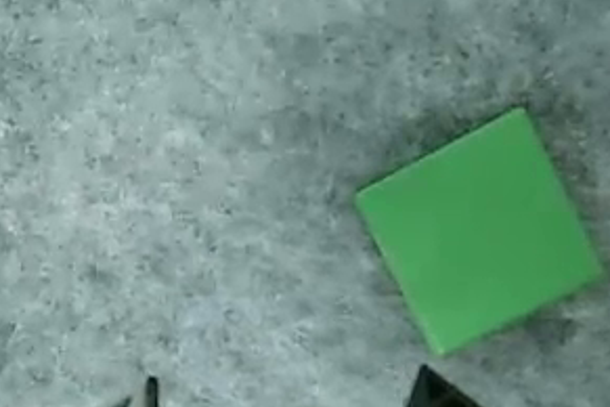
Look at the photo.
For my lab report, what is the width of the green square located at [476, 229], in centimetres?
3.6 cm
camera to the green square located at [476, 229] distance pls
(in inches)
7.0 in
